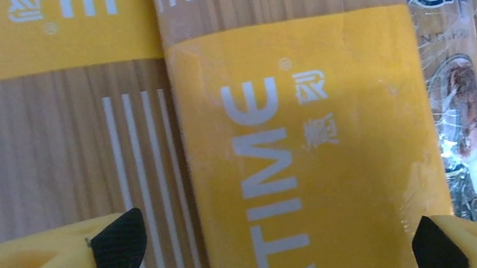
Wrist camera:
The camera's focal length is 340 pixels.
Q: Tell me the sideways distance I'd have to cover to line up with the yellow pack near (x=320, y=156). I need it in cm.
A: 1.1 centimeters to the right
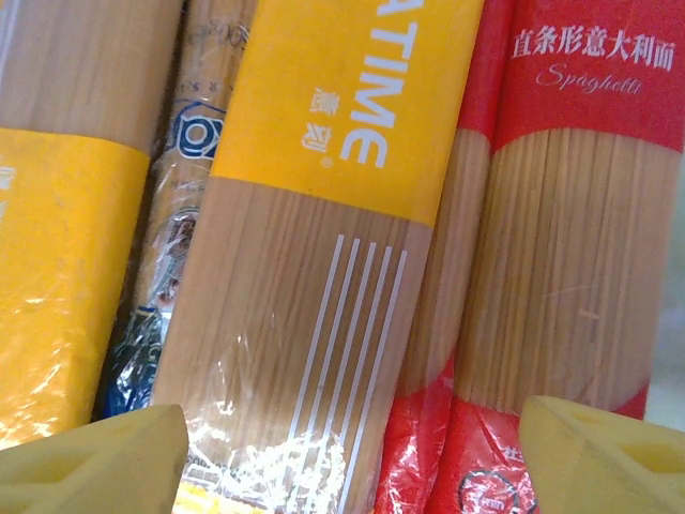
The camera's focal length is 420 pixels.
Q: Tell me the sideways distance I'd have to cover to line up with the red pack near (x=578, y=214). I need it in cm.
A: 8.6 centimeters to the right
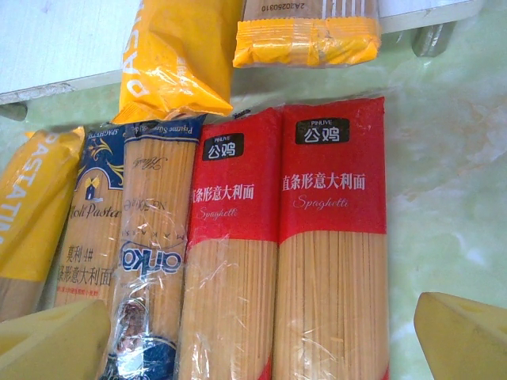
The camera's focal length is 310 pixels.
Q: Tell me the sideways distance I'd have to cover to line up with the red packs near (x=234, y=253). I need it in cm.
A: 1.7 centimeters to the left
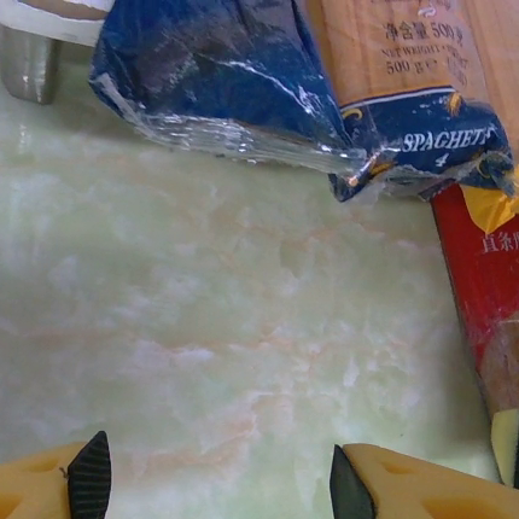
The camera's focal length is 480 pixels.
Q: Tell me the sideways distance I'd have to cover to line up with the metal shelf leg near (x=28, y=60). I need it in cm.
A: 7.7 centimeters to the left
